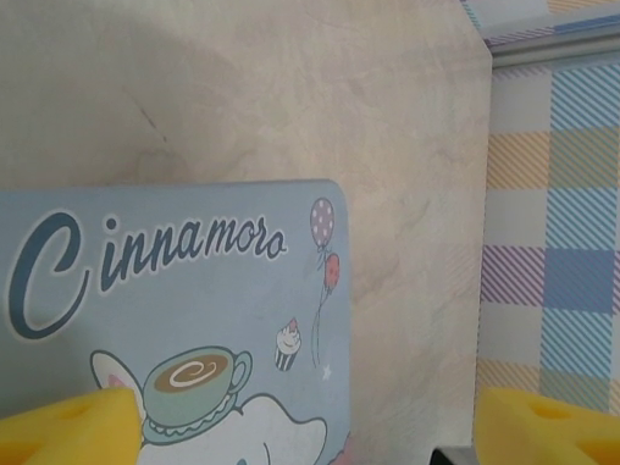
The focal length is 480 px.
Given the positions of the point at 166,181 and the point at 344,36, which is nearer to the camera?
the point at 166,181

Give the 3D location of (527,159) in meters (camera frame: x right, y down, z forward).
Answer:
(0.333, -0.112, 0.734)

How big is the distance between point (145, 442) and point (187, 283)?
3.7cm

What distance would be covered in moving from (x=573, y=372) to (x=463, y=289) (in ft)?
0.759

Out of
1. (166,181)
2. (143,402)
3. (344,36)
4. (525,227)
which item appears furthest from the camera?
(525,227)

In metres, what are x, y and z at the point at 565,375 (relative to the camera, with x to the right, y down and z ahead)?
(0.366, 0.204, 0.686)

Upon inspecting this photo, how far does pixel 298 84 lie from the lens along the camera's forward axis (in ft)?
0.939

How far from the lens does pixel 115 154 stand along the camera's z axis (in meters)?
0.184

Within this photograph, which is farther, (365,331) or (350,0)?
(365,331)

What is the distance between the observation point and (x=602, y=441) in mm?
71

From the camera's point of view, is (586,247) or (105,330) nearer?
(105,330)

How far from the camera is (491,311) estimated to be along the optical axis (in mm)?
746

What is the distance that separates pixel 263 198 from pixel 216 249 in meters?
0.023

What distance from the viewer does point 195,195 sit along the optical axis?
12.0cm

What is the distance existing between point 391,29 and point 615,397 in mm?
584

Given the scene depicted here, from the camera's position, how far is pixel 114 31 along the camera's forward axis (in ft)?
0.595

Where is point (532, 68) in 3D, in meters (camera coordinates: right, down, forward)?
(0.342, -0.251, 0.735)

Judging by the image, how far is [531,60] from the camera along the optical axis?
716 millimetres

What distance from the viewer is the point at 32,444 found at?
0.226ft

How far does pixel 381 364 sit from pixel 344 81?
0.755 ft

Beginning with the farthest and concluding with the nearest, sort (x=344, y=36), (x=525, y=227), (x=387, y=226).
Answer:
1. (x=525, y=227)
2. (x=387, y=226)
3. (x=344, y=36)

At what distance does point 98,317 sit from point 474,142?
0.608 meters

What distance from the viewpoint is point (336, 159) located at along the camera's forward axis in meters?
0.329
